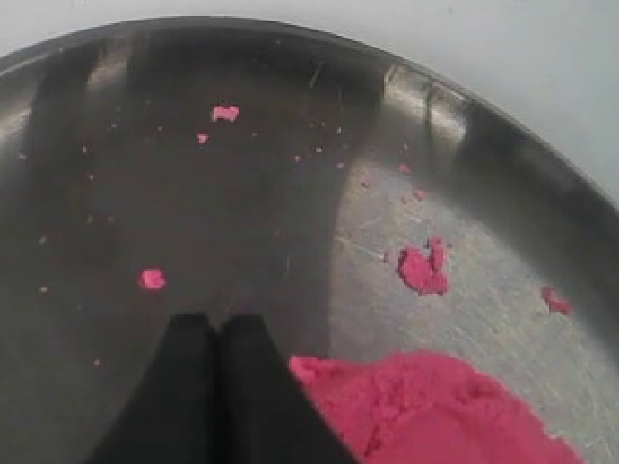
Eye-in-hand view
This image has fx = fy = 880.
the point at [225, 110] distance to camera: 8.8 in.
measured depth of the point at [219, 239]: 8.2 in.
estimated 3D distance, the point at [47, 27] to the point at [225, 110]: 1.9 in.
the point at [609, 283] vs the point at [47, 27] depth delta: 2.0 in.
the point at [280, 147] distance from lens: 9.0 in.
